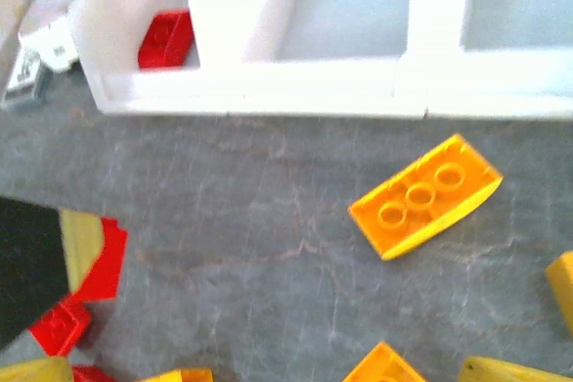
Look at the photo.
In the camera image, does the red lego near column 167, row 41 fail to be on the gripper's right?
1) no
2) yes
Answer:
2) yes
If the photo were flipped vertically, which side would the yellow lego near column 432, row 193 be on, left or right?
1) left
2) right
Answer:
2) right
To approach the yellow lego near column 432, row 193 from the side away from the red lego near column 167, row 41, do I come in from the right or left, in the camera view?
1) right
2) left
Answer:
1) right
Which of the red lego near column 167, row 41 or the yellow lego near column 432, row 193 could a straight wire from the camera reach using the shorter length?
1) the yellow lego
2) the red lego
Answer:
1) the yellow lego
